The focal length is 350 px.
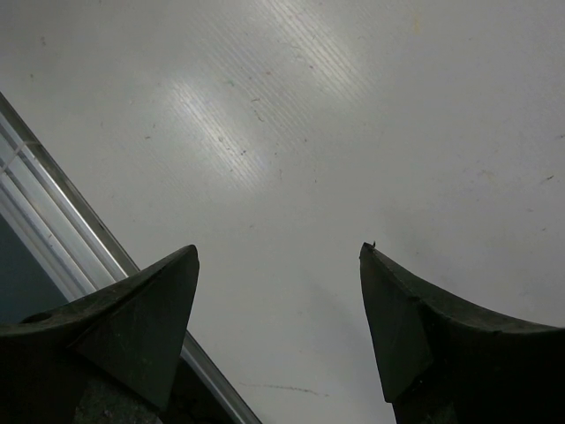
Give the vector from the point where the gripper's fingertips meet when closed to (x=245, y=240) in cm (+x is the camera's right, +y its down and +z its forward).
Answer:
(-4.0, 1.3, 21.0)

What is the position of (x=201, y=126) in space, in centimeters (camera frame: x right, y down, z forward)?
(-9.0, -8.5, 35.4)

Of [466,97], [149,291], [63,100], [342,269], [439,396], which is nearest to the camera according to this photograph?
[439,396]

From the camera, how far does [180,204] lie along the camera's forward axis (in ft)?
1.216

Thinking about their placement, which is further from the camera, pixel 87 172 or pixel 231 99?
pixel 87 172

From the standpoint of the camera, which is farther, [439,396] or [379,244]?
[379,244]

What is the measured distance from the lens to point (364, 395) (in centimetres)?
35.3

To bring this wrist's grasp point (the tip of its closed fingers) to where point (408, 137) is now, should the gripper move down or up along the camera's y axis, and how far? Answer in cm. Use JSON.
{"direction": "up", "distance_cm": 8.4}

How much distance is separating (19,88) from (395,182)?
0.431m

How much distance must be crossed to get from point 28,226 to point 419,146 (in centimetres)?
45.2

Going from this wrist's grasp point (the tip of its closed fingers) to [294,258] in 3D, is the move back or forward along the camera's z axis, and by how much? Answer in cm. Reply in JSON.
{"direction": "forward", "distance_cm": 20.2}

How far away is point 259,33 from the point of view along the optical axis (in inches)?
12.98

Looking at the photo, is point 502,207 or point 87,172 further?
point 87,172

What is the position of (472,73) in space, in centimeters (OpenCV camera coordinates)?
(15.7, -11.7, 29.5)

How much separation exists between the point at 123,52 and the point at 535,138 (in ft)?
1.326

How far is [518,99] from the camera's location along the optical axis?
0.951 ft

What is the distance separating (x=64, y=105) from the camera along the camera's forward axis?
38.6 cm

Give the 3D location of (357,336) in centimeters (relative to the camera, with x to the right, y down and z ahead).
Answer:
(6.8, 12.6, 34.7)

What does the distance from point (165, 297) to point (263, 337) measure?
0.915 feet

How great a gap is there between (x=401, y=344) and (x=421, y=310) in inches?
0.70

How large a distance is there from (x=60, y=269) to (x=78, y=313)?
0.407m

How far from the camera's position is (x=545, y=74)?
283mm

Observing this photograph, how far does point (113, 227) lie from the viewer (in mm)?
393

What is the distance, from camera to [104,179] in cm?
38.7

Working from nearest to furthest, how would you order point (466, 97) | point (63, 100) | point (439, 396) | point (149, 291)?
point (439, 396), point (149, 291), point (466, 97), point (63, 100)

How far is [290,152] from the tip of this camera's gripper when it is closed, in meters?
0.203

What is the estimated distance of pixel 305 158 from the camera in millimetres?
336
